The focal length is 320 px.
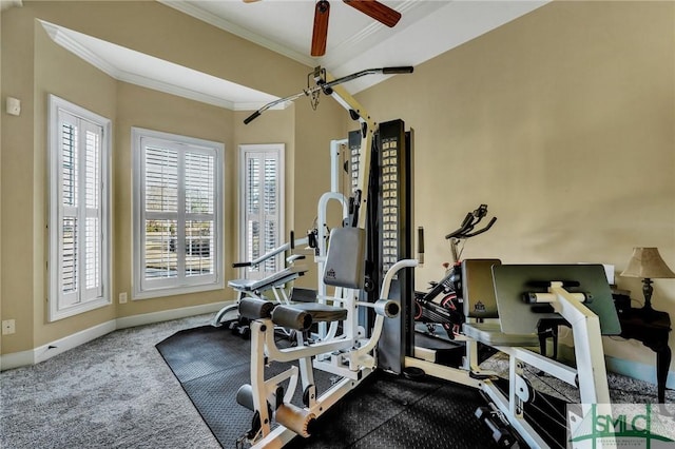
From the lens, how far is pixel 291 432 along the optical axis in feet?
5.39

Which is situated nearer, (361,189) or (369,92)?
(361,189)

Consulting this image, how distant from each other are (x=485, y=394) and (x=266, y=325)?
1530 mm

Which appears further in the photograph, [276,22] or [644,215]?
[276,22]

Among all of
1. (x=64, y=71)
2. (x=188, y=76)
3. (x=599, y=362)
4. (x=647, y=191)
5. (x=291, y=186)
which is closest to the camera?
(x=599, y=362)

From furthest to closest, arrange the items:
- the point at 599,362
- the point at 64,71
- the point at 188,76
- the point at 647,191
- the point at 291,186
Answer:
the point at 291,186, the point at 188,76, the point at 64,71, the point at 647,191, the point at 599,362

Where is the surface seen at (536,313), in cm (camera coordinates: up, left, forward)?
(-39, -87, 138)

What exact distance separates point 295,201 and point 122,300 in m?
2.39

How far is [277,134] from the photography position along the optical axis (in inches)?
177

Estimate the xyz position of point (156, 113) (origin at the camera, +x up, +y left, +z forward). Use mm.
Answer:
(1389, 2257, 3955)

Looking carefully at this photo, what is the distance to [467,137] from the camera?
11.4 ft

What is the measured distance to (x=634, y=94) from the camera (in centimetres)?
242

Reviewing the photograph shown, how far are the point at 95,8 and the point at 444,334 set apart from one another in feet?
14.9

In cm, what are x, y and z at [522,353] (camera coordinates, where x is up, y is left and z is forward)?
(-68, -97, 167)

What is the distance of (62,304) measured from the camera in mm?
3008

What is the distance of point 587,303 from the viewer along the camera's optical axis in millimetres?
1373

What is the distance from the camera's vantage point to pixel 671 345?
7.50ft

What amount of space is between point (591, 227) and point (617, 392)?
4.05ft

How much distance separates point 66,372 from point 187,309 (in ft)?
5.37

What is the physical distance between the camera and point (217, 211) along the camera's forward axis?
446cm

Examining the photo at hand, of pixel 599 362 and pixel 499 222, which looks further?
pixel 499 222

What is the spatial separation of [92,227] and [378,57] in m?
3.94

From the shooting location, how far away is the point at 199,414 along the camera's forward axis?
1.97 metres
